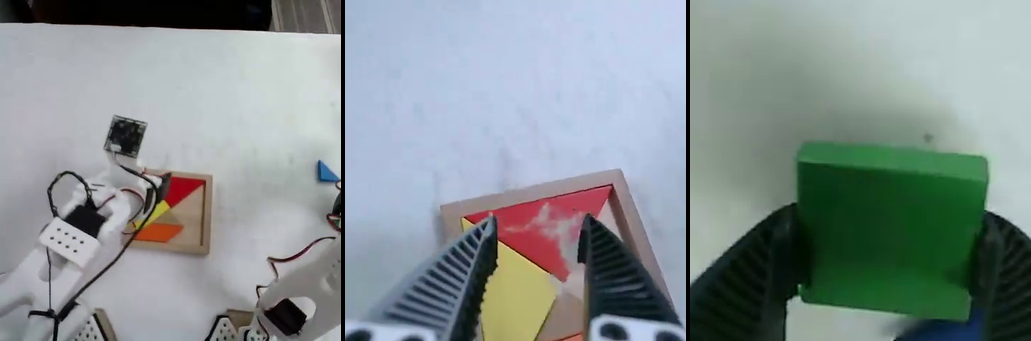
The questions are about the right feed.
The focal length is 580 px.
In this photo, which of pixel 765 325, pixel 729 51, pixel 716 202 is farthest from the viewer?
pixel 716 202

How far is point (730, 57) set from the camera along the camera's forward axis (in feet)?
0.391

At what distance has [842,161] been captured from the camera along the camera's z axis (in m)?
0.110

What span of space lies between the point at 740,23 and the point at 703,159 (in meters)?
0.035

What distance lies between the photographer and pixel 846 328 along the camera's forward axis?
0.522 ft

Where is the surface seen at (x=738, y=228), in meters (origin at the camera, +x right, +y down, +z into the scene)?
(-0.029, 0.014, 0.145)

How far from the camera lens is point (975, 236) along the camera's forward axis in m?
0.114

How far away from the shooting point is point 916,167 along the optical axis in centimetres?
10.8

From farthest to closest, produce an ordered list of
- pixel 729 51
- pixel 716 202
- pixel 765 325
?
1. pixel 716 202
2. pixel 729 51
3. pixel 765 325

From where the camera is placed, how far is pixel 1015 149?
0.121 meters

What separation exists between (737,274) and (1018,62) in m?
0.065

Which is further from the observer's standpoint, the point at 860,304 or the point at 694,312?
the point at 860,304

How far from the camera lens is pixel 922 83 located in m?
0.116

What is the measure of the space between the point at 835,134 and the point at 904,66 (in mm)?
22

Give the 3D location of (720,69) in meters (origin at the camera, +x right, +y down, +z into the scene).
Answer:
(-0.029, -0.021, 0.121)

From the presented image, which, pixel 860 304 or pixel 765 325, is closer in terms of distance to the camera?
pixel 765 325

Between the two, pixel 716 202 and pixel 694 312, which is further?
pixel 716 202

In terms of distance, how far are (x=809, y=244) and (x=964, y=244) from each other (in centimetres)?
3.1

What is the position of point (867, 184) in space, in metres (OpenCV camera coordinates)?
(0.001, 0.003, 0.110)

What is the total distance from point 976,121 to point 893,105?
1.7 centimetres

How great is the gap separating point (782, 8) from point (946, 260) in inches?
2.31

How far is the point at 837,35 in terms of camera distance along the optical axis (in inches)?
4.45

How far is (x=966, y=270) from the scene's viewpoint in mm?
118
